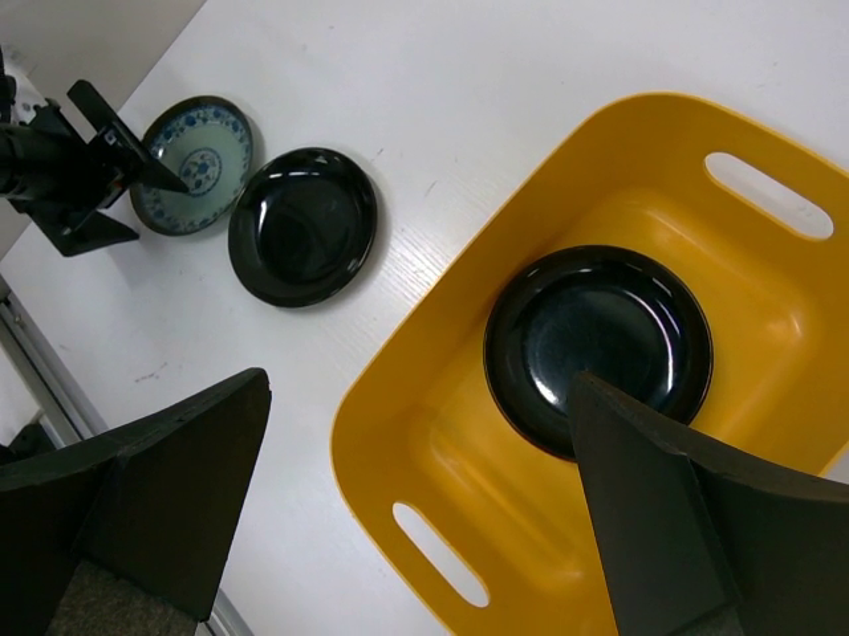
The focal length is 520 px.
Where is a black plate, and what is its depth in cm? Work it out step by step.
Pixel: (600, 310)
Opposite edges: (487, 379), (702, 312)
Size in the image = sqrt((702 - 487)**2 + (379 - 312)**2) = 225 px
Actual size ~ 14.8 cm
Depth = focal length * actual size / size in the image = 520 * 14.8 / 225 = 34.2 cm
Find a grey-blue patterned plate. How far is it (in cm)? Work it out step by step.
Pixel: (202, 139)
Opposite edges: (175, 234), (211, 97)
Size in the image = sqrt((211 - 175)**2 + (234 - 97)**2) = 142 px
Actual size ~ 14.7 cm
Depth = focal length * actual size / size in the image = 520 * 14.7 / 142 = 53.8 cm
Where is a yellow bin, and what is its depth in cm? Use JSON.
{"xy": [422, 437], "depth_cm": 40.8}
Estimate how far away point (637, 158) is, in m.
0.352
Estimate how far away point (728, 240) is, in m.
0.365
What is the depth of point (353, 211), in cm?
46.0
